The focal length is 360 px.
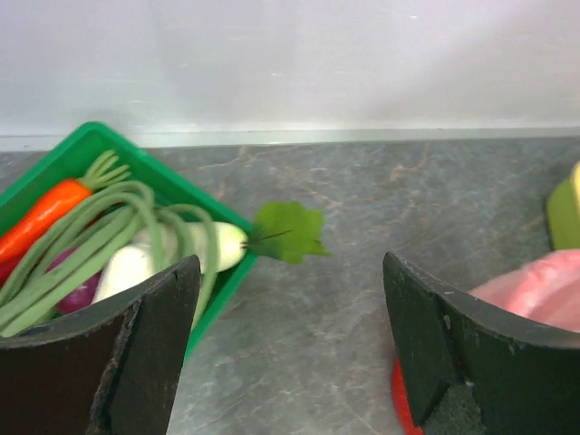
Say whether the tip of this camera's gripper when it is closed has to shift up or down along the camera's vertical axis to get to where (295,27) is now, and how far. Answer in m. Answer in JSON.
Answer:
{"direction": "up", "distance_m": 0.221}

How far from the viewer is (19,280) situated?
0.336m

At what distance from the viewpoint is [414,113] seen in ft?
1.874

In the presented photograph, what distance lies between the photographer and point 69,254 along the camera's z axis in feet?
1.075

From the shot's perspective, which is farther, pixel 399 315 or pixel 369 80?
pixel 369 80

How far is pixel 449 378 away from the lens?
0.282 ft

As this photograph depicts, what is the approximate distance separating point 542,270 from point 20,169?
1.806 ft

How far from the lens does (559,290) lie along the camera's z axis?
32.5 cm

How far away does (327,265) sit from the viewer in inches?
18.51

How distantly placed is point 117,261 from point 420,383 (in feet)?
0.945

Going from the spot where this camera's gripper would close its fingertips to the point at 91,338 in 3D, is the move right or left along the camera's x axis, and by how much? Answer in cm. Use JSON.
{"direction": "left", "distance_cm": 3.8}

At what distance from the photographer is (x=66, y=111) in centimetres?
42.6

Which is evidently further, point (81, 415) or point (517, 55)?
point (517, 55)

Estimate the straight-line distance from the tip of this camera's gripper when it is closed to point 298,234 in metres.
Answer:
0.201

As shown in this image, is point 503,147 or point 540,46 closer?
point 540,46

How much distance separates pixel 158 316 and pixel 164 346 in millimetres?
12

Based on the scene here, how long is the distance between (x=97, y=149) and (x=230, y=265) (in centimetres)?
21.2

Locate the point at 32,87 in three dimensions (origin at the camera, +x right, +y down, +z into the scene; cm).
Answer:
(-28.7, -14.3, 38.3)

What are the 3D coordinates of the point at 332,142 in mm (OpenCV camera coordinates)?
(56, -115, 543)

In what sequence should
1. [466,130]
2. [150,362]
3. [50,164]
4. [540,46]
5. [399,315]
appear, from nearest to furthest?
[150,362]
[399,315]
[50,164]
[540,46]
[466,130]

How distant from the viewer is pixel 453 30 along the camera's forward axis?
1.365 feet

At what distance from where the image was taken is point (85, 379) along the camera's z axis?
0.222ft

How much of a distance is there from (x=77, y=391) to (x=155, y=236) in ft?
0.886

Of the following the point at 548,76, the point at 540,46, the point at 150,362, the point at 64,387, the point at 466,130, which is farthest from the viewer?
the point at 466,130

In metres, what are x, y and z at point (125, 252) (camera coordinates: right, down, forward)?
(-0.153, 0.031, 0.318)

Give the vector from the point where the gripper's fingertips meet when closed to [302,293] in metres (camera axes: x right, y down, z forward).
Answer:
(0.011, 0.075, 0.300)
